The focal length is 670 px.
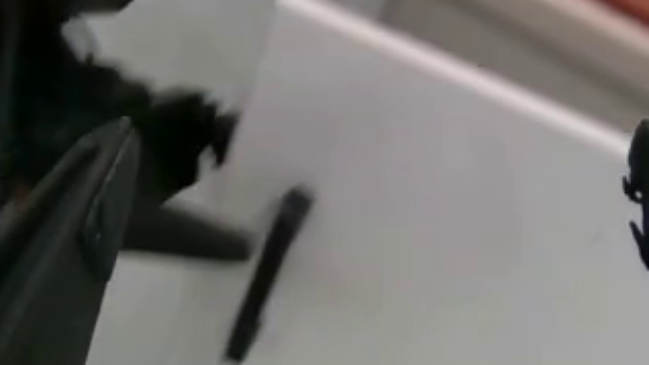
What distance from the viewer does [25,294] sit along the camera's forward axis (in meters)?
0.081

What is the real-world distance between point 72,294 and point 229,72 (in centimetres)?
41.8

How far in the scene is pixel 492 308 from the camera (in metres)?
0.281

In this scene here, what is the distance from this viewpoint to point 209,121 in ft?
0.987

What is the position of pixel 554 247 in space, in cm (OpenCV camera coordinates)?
(9.0, 2.6, 26.3)

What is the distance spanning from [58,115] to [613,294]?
24.4cm

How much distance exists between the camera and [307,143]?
27.6 centimetres

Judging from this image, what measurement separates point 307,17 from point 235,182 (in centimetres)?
8.3

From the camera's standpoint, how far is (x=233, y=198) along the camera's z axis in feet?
0.991

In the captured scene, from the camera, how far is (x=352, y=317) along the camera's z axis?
12.02 inches

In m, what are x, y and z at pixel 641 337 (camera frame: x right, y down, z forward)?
(0.126, 0.062, 0.265)

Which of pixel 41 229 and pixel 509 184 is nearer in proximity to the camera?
pixel 41 229

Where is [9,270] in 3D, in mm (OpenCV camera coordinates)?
(-40, 11, 86)

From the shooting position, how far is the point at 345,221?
11.28 inches

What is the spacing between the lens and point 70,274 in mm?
93

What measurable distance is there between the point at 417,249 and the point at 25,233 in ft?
0.678

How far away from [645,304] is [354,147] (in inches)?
5.13

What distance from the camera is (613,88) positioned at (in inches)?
12.74

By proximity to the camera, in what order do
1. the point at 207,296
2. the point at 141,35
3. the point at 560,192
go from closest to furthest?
the point at 560,192 → the point at 207,296 → the point at 141,35

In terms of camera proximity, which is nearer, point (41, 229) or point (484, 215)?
point (41, 229)

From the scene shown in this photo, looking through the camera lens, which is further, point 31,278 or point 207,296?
point 207,296

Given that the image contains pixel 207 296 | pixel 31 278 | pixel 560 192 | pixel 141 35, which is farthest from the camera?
pixel 141 35

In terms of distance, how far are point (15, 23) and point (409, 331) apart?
218 mm
